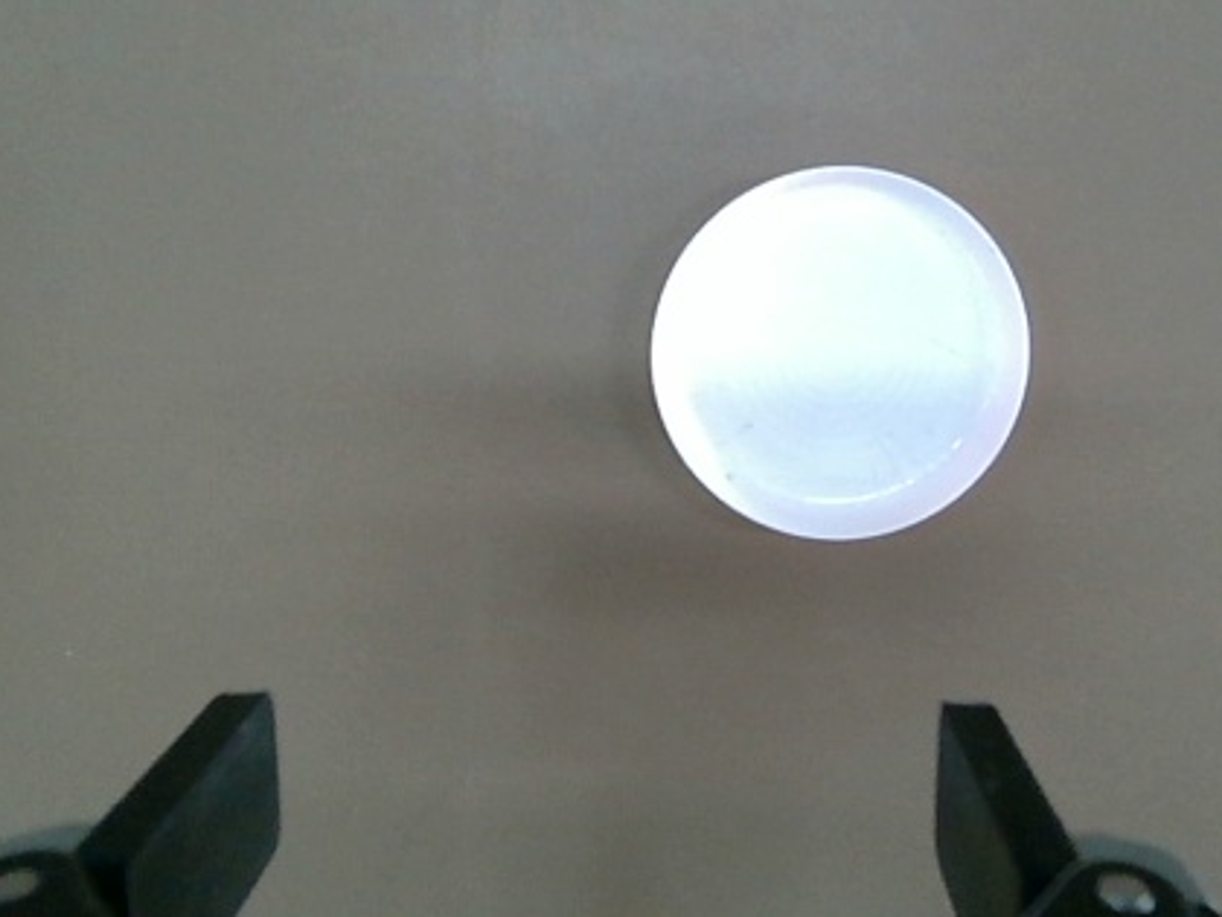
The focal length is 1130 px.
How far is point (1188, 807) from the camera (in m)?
0.598
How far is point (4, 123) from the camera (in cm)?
55.3
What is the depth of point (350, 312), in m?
0.565
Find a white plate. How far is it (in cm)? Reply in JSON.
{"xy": [842, 344], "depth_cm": 56.2}
